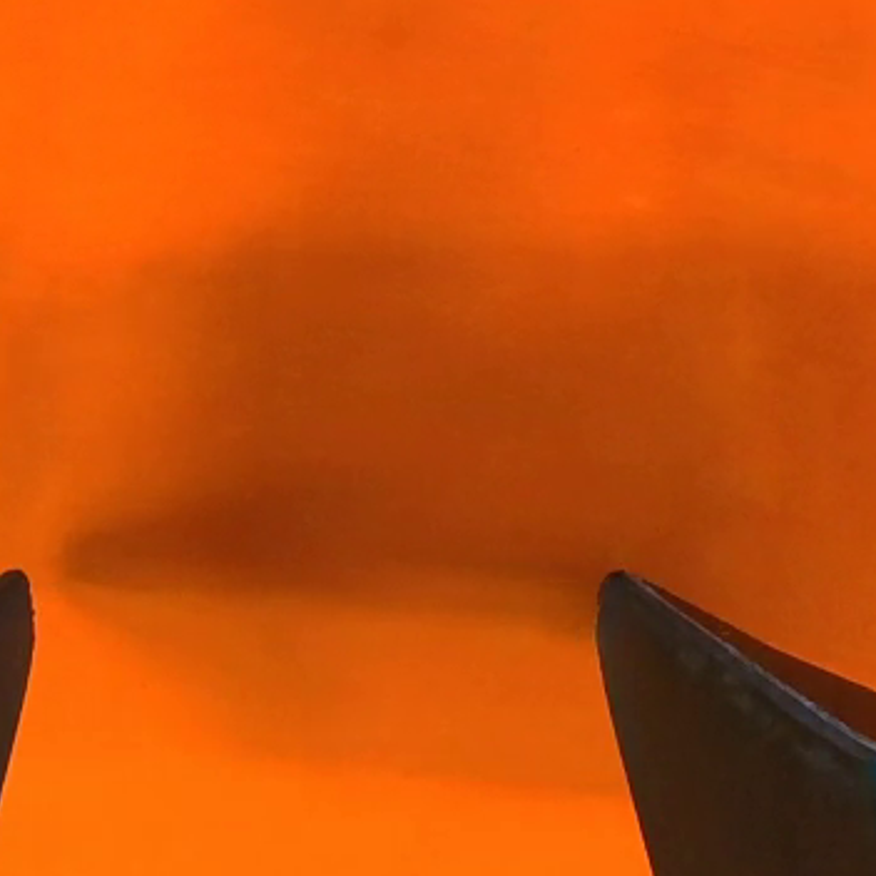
The axial distance from the jaws to the orange cloth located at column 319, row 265 is 2.6 cm.
